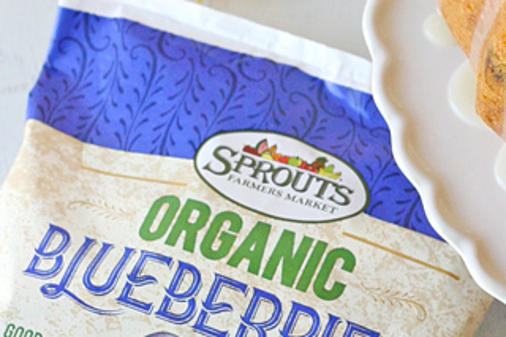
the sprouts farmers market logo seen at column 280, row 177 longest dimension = 5.7 cm
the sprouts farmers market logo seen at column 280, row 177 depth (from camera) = 71.6 cm
